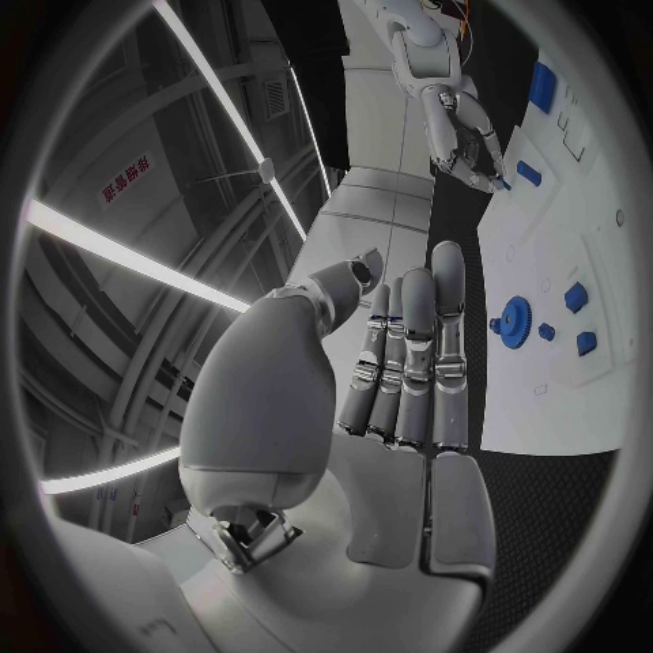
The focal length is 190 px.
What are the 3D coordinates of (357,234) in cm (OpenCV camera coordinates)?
(29.1, -78.1, 184.1)

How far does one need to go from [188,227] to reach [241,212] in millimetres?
724

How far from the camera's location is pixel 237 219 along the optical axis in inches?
82.71

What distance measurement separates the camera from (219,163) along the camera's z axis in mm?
2056

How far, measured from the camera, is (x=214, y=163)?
202.5cm

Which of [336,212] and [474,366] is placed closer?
[474,366]

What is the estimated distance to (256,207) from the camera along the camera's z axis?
7.627 ft

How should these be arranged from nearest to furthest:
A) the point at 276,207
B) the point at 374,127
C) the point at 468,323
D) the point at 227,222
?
the point at 468,323 → the point at 374,127 → the point at 227,222 → the point at 276,207

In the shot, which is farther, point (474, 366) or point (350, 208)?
point (350, 208)

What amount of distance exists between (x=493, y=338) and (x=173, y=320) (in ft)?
7.85

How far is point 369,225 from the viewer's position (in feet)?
6.13

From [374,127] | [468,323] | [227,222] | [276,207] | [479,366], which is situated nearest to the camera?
[479,366]

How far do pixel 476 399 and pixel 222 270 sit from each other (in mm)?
2779

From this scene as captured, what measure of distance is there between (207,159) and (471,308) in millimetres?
3198

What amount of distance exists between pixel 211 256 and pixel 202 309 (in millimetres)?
590

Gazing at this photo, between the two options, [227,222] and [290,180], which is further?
[290,180]

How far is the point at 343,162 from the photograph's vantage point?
6.461 feet

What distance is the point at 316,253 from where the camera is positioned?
70.32 inches

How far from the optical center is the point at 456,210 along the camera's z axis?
51.7 centimetres

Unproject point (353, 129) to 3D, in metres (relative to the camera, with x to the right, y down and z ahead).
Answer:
(0.261, -1.751, 1.601)

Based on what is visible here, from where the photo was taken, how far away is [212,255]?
1.95m

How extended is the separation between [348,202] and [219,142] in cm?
211.0

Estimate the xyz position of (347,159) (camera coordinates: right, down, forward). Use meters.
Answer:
(0.224, -1.656, 1.929)
